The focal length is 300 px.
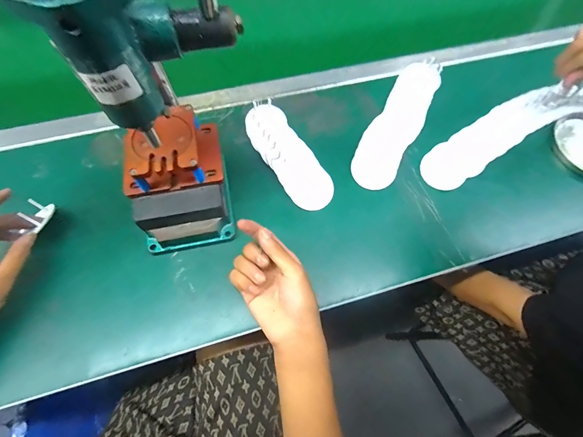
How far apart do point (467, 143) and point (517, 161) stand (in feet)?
0.254

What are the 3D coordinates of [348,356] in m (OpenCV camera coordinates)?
(0.229, 0.560, 1.203)

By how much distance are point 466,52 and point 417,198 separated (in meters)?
0.326

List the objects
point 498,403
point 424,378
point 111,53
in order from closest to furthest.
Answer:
point 111,53 < point 498,403 < point 424,378

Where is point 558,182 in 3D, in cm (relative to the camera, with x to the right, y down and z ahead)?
(39.4, -5.4, 44.0)

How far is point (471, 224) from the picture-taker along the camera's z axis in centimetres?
40.5

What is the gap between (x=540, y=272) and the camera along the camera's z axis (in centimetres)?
55.2

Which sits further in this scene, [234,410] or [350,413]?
[350,413]

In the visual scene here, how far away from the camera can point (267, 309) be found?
1.063 feet

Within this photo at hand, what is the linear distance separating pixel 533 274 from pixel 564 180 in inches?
7.97

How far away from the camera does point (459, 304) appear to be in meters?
0.569

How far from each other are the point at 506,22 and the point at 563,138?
0.642 m

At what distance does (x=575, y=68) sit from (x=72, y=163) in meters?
0.736

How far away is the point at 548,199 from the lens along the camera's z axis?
0.426 m

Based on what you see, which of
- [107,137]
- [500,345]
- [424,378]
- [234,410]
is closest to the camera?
[234,410]

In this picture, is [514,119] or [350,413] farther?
[350,413]

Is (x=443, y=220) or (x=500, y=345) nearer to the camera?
(x=443, y=220)

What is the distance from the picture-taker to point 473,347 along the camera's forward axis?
56.6 cm

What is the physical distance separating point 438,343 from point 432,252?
3.026ft

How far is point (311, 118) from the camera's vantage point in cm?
47.5

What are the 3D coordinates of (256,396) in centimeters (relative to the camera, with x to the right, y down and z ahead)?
(-4.6, 23.5, 39.3)

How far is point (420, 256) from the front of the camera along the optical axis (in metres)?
0.403

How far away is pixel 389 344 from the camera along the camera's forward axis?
1177mm
